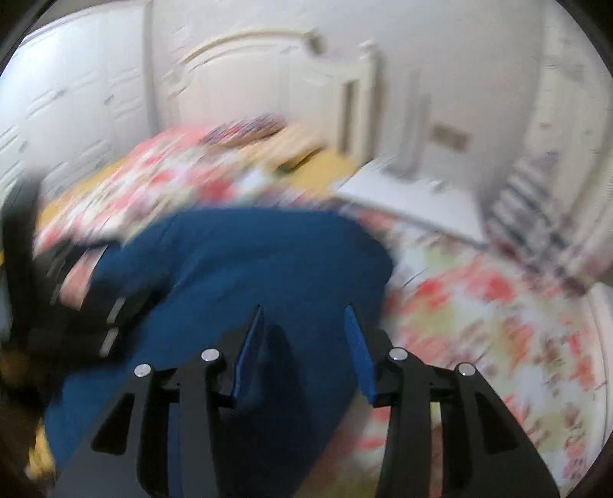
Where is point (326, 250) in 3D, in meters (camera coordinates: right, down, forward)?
(0.016, -0.001, 0.184)

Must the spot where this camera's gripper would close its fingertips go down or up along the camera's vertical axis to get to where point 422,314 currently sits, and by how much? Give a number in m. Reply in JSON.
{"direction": "down", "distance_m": 0.038}

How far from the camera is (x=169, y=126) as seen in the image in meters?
1.579

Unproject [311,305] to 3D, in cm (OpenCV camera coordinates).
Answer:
(0.3, 3.5, 15.0)

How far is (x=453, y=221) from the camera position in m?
0.669

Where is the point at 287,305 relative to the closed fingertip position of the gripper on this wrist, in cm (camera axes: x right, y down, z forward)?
(-1.3, -0.3, 1.8)

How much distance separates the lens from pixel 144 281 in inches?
6.23

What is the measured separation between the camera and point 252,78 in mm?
1010

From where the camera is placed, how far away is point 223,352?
8.1 cm

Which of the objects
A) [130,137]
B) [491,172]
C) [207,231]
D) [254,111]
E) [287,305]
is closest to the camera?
[287,305]

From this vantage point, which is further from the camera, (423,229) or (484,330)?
(423,229)

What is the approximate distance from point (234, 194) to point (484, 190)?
3.387ft

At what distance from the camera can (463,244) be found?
0.347 m

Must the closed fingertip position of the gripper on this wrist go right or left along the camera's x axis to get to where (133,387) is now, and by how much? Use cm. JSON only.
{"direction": "left", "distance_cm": 5.8}

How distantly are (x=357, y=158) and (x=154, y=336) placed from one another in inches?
42.66

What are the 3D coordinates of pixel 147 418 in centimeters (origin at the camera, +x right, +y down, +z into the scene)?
(-4.5, 4.8, 4.3)

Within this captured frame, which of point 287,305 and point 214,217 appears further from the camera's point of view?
point 214,217

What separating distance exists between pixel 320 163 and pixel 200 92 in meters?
1.069

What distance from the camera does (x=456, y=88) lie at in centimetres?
63.5

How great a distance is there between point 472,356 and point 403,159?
96.0 centimetres

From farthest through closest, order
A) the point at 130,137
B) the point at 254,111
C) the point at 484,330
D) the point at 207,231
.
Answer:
the point at 130,137, the point at 254,111, the point at 484,330, the point at 207,231

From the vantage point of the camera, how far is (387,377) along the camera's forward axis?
0.070 metres

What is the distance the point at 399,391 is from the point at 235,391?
5.2cm

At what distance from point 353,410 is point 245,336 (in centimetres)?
13.7

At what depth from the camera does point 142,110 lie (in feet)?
4.808

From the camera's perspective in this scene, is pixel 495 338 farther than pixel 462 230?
No

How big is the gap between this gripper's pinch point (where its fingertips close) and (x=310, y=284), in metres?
0.035
